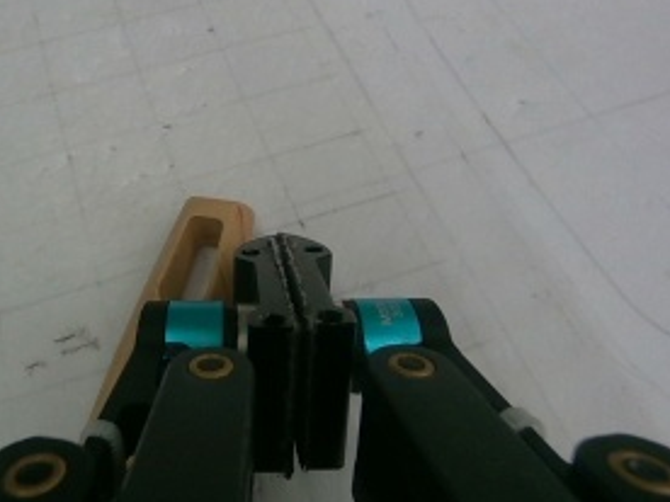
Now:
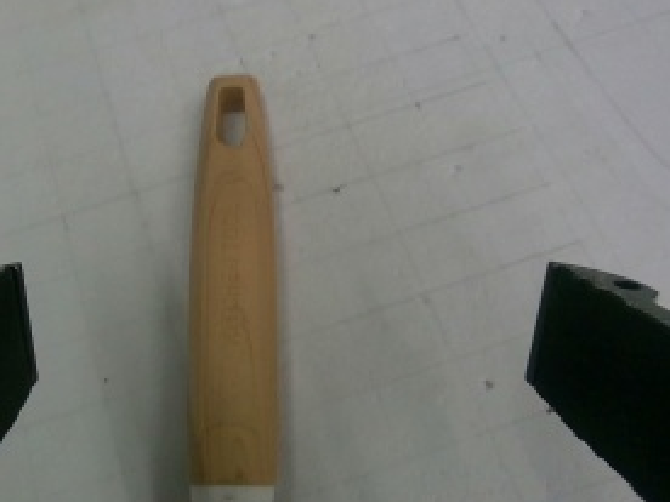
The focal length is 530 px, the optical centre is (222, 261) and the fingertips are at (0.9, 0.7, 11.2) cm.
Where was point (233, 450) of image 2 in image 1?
out of view
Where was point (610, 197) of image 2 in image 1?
[571, 366]
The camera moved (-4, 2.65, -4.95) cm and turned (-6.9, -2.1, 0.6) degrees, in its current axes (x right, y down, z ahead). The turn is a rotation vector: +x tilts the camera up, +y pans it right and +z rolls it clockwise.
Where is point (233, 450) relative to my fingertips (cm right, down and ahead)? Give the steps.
Match in image 1: out of view, so can't triangulate
Depth by eye ≈ 12.1 cm
Right of the camera = (x - centre x) · depth / focal length = (233 - 222) · 12.1 / 530 = 0.3 cm
Down from the camera = (y - centre y) · depth / focal length = (450 - 261) · 12.1 / 530 = 4.3 cm
Offset = (right, down, depth) - fingertips = (0.3, 4.3, 12.1) - (0.9, 0.7, 11.2) = (-0.6, 3.6, 0.9) cm
If I closed now, would that point be between the fingertips? no
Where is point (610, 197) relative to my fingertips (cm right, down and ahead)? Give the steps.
Match in image 1: (571, 366)
Lens distortion: small
Corrected for the turn = (571, 366) rotated by (6.9, 2.1, -0.6) degrees = (594, 299)
Parallax in y = 299 - 197 = 102 px
Pixels from centre = 299 - 261 = 38 px
Depth = (focal length · move down - pixels from centre · move ahead) / parallax = (530 · 2.65 - 38 · (-4.95)) / 102 = (1404.5 - (-188.1)) / 102 = 1592.6 / 102 = 15.6 cm
Right of the camera = (x - centre x) · depth / focal length = (610 - 222) · 15.6 / 530 = 11.4 cm
Down from the camera = (y - centre y) · depth / focal length = (197 - 261) · 15.6 / 530 = -1.9 cm
Offset = (right, down, depth) - fingertips = (11.4, -1.9, 15.6) - (0.9, 0.7, 11.2) = (10.5, -2.6, 4.4) cm
If I closed now, would that point be between the fingertips? no
